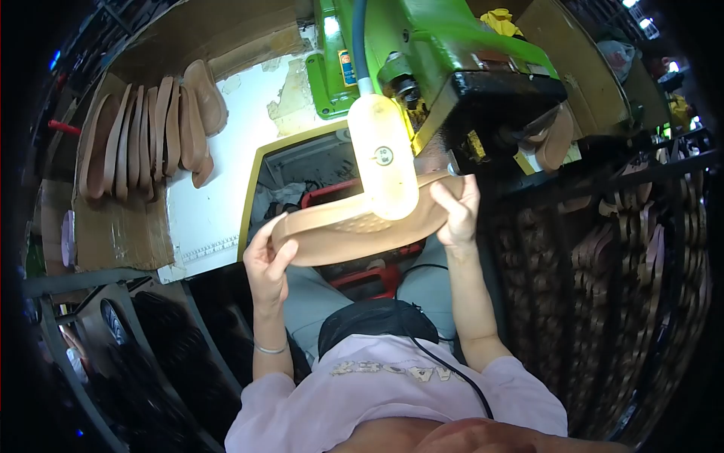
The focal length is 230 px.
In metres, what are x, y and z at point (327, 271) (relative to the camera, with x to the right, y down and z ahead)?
(-0.186, 0.198, 0.938)

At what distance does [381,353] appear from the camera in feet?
1.10

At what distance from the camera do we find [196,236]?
38.7cm

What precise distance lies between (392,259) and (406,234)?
0.67m

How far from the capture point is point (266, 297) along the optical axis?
288 mm

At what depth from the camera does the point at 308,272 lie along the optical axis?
1.873ft

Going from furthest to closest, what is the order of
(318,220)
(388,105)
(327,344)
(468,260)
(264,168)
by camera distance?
(264,168)
(327,344)
(468,260)
(318,220)
(388,105)

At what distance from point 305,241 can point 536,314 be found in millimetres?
1084

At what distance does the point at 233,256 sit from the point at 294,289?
8.00 inches

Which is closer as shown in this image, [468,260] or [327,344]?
[468,260]

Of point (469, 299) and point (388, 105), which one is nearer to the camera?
point (388, 105)

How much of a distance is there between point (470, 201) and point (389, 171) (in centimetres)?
21.0

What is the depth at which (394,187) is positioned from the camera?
0.468ft

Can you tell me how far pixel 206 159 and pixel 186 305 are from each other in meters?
0.41

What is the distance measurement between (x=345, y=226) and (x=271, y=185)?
2.695 ft

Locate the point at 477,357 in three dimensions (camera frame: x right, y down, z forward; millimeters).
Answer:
(181, 231, 322)

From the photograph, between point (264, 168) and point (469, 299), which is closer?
point (469, 299)

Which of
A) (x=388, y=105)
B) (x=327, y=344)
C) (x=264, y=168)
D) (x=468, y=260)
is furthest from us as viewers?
(x=264, y=168)

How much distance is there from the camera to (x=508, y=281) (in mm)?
1016

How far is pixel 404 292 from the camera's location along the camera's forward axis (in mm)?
588

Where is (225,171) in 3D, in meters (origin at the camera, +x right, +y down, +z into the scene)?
(-0.301, -0.106, 0.399)

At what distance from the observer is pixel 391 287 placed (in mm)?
705

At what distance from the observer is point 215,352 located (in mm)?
470
